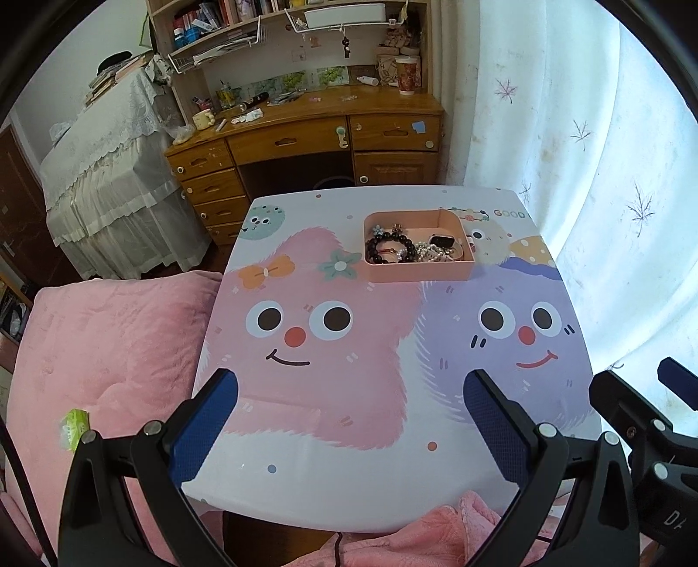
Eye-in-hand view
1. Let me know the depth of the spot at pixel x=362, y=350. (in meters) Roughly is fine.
About 0.38 meters.
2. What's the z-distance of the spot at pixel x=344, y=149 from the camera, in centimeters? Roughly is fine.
About 91 centimeters.
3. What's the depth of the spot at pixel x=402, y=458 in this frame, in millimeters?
About 290 millimeters.
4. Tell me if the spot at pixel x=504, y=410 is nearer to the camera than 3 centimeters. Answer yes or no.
No.
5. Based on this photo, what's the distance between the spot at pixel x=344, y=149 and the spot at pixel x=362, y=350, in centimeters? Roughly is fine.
About 83 centimeters.
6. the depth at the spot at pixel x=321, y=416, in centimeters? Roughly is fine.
About 33 centimeters.
